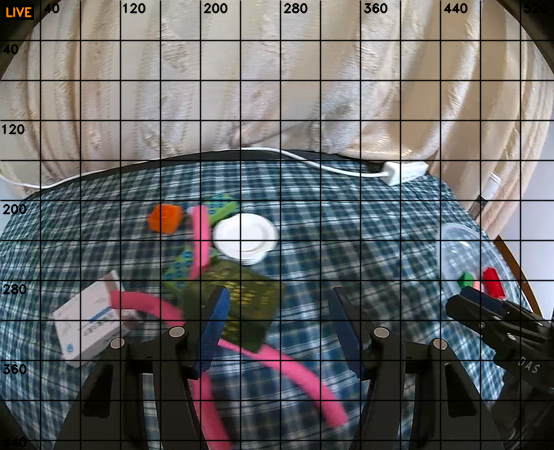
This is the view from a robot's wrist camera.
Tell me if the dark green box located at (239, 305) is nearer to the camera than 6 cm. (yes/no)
No
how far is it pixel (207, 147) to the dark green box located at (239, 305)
approx 34.8 cm
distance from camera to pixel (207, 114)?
The depth is 32.5 cm.
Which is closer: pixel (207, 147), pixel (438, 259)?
Pixel (438, 259) is nearer the lens.
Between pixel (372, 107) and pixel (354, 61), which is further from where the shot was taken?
Pixel (372, 107), it's more distant.
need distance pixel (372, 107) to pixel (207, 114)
I get 30.6 cm.
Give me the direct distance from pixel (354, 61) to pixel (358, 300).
They're about 33.2 cm apart.
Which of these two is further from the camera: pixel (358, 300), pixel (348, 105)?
Pixel (348, 105) is farther.
